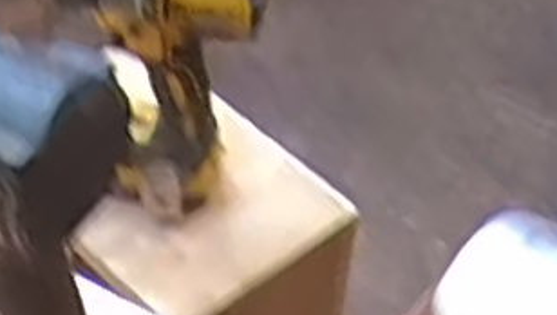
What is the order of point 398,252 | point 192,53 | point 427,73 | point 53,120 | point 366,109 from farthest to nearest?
point 427,73 > point 366,109 > point 398,252 > point 192,53 > point 53,120

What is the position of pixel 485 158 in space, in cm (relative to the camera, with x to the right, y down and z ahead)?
(26.7, 0.1, 152.8)

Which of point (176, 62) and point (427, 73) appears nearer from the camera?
point (176, 62)

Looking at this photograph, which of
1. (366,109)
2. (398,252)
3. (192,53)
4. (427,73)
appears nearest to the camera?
(192,53)

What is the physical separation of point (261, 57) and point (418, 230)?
0.337 m

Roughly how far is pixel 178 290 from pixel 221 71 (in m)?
0.692

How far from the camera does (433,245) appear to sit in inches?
54.65

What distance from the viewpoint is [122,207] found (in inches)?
39.44

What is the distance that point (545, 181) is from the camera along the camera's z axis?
1523mm

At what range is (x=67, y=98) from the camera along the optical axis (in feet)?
1.171

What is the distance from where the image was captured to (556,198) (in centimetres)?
152.2

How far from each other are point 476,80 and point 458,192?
0.924 feet

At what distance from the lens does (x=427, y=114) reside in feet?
5.217

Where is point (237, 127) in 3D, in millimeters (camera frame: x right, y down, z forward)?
(-35, -26, 1030)

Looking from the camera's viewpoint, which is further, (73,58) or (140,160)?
(140,160)

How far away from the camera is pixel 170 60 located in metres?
0.911

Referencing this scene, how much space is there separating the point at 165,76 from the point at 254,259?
0.164 m

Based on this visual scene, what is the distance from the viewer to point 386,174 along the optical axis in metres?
1.451

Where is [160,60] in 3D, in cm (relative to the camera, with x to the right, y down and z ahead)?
(-9.0, -7.4, 91.2)

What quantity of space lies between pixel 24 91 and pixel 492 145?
1.229 m

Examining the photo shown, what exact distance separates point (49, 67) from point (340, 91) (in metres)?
1.179

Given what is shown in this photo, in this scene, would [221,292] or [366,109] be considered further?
[366,109]

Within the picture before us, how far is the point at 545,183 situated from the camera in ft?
4.997
